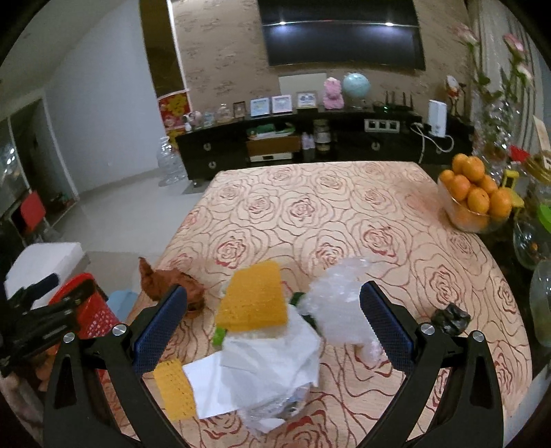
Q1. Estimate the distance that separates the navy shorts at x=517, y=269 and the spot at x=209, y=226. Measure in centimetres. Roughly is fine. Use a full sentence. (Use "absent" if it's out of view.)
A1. absent

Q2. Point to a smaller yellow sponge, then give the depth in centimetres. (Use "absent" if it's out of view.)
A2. x=173, y=388, 17 cm

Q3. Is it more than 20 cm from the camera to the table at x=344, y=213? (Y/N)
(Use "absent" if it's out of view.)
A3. Y

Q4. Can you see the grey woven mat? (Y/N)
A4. N

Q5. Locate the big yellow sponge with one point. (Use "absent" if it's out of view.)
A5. x=254, y=297

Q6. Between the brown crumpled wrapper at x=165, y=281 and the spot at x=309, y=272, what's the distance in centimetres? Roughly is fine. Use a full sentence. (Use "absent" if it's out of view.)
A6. Taking depth into account, the brown crumpled wrapper at x=165, y=281 and the spot at x=309, y=272 are 21 cm apart.

